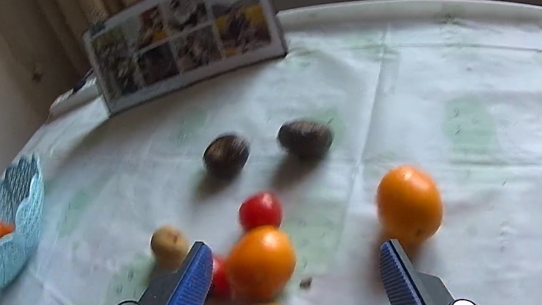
Query: When the tomato at (262, 209) is moved to the orange at (260, 264), is the motion up or down in the image?
Result: down
Query: Would a 5 cm gap between the fingers be wide enough for the orange at (260, 264)?
Result: yes
